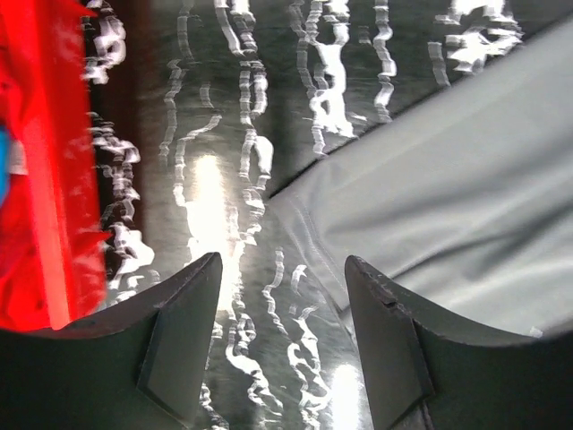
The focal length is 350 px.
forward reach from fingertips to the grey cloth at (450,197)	11 cm
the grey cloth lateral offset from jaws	right by 13 cm
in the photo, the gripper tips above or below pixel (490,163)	below
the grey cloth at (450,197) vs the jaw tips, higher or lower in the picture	higher
